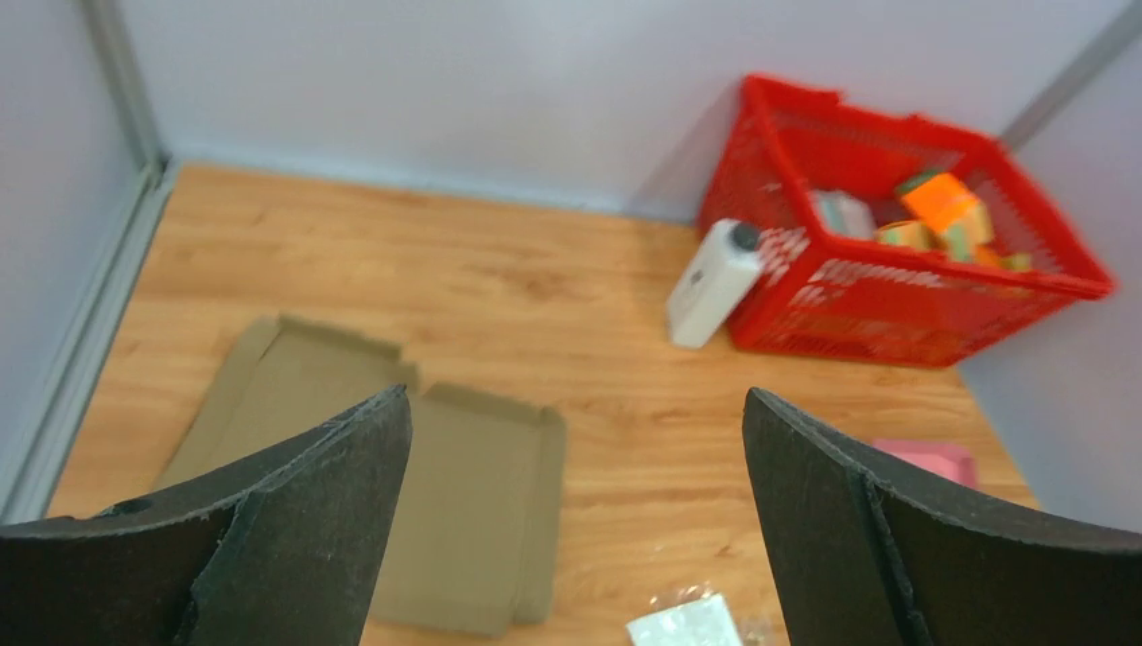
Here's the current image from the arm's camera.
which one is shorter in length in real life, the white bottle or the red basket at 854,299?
the white bottle
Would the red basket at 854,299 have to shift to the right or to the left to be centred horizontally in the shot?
left
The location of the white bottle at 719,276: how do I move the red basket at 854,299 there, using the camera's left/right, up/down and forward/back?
left 0.171 m, then up 0.024 m, then back 0.038 m
